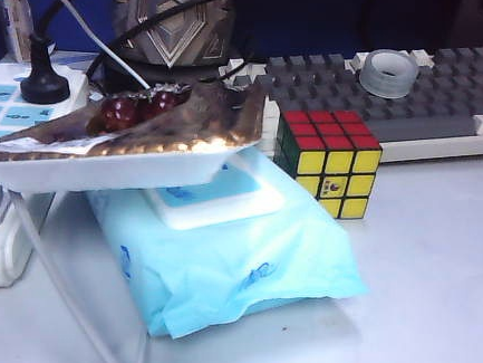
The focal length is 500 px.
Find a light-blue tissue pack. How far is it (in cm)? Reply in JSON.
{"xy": [199, 278], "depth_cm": 24.6}
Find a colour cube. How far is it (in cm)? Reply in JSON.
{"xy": [328, 151], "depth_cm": 31.7}
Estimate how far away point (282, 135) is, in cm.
35.6
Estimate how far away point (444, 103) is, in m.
0.41
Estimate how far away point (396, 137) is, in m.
0.40
